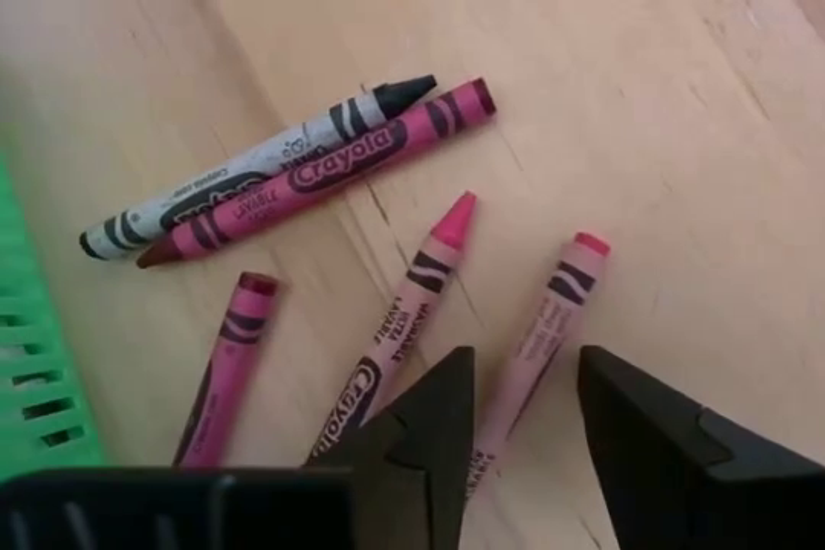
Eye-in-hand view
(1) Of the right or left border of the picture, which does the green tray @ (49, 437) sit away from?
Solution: right
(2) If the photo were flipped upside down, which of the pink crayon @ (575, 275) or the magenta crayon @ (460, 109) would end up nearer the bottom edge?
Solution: the magenta crayon
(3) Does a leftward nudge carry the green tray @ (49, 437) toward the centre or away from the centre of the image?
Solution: away from the centre
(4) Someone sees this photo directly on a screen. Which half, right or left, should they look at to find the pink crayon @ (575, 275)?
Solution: right
